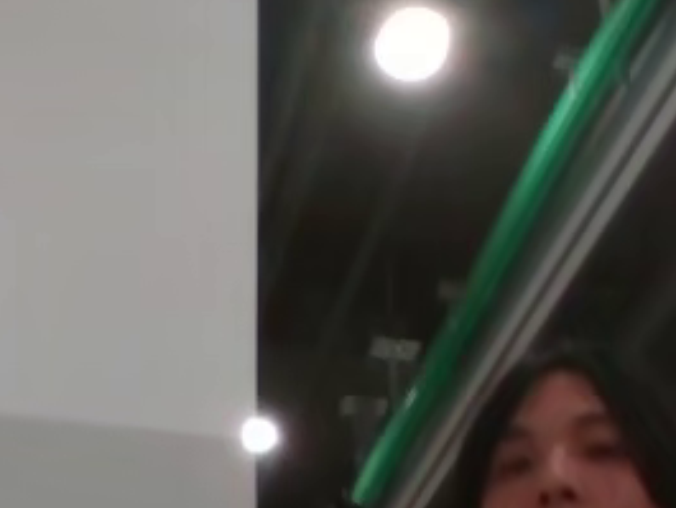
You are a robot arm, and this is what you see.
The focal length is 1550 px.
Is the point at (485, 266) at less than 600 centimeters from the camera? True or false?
True.
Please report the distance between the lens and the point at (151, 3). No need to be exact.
230 centimeters.
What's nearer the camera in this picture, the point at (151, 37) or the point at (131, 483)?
The point at (131, 483).
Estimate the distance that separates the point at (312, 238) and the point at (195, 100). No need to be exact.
273 centimeters.
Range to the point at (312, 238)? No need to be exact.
494 centimeters.
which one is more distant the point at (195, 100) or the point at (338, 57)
The point at (338, 57).
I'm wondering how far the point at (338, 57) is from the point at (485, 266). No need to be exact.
71 centimeters.
